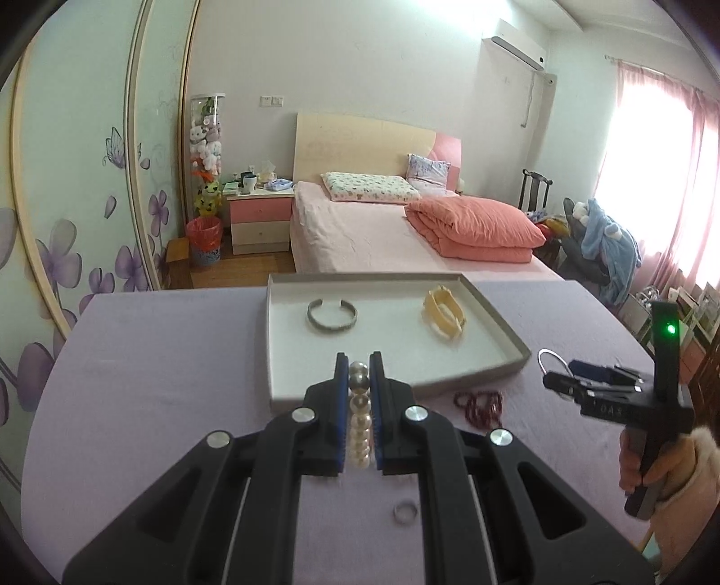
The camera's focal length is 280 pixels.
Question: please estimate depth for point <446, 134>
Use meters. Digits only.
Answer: 2.163

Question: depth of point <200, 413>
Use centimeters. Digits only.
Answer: 22.7

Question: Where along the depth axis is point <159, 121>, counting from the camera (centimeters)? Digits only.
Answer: 106.9

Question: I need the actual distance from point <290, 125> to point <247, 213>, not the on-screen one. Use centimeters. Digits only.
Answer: 76.6

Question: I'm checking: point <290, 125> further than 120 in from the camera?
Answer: no

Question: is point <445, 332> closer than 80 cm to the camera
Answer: yes

